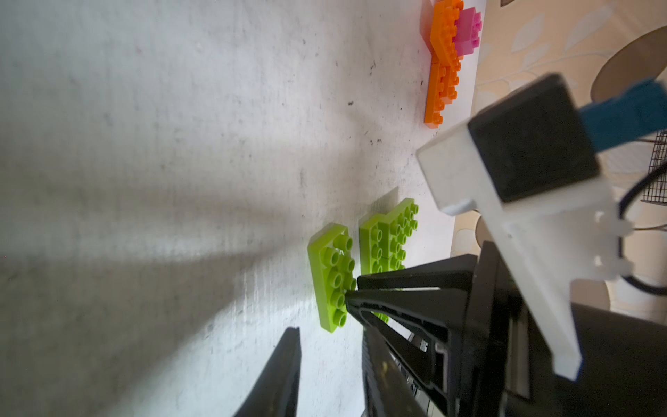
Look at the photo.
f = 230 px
When the surface at (391, 342) and the surface at (317, 84) are compared by camera distance, the farther is the surface at (391, 342).
The surface at (392, 341) lies at roughly 6 inches from the camera.
The 3D distance between the surface at (79, 266) and the surface at (437, 397) comes to 7 inches.
Behind the surface at (79, 266), at a greater camera distance, sits the surface at (437, 397), by 3 inches.
In camera coordinates, the surface at (382, 52) has a depth of 7 inches.
The distance from the camera to the surface at (380, 25) is 7 inches.
